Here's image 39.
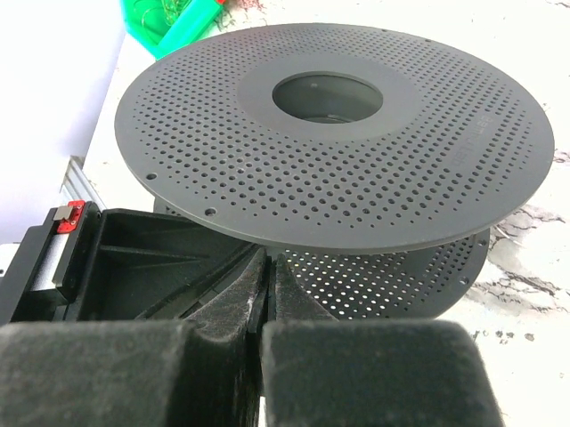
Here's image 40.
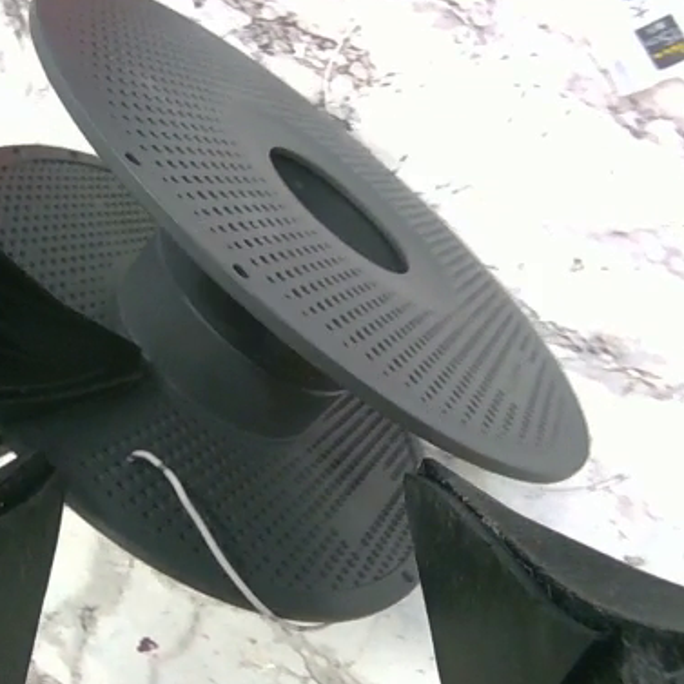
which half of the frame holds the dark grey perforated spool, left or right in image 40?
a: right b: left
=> b
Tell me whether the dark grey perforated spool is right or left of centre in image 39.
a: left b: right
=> b
